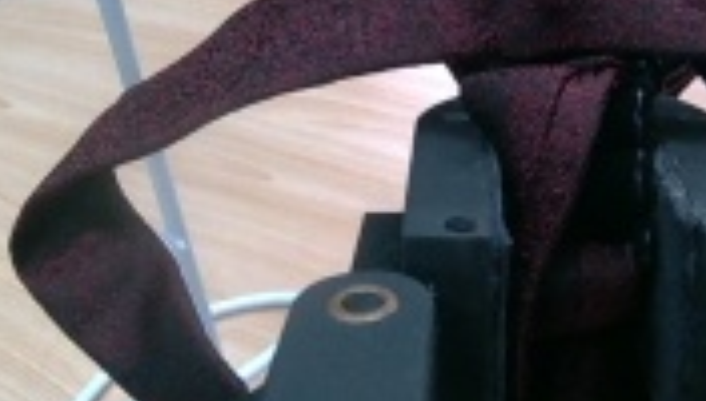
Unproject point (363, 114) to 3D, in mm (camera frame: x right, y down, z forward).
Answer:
(7, -45, 454)

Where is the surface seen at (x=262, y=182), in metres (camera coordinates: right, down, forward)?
(-0.040, -0.009, 0.423)

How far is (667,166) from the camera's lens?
85 millimetres

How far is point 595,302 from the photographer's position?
0.295 feet

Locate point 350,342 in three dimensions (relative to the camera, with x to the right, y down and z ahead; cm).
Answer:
(0.0, 1.0, 6.7)

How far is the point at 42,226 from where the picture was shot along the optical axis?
0.108 metres

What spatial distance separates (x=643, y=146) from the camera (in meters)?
0.092

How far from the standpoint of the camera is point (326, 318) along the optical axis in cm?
7.0

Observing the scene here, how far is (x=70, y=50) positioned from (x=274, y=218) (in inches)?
9.06

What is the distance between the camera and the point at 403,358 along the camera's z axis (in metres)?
0.064

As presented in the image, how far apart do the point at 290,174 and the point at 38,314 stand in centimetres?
12.1

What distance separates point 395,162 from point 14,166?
19.1 cm

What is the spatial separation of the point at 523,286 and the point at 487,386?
13 mm

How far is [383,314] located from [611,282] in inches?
1.24

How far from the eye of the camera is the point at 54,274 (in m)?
0.110

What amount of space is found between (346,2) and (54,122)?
42.9 cm

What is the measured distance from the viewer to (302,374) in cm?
6.4

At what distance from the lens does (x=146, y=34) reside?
1.835 feet
